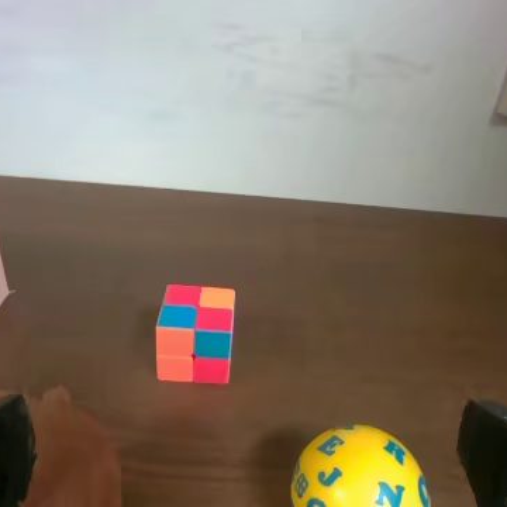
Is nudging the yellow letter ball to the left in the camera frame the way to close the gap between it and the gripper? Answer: yes
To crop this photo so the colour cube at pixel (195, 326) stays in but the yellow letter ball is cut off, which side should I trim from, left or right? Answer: right
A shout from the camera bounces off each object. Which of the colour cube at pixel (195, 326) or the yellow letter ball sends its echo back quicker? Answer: the yellow letter ball
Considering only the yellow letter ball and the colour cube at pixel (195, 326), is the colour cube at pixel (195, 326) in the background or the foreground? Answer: the background
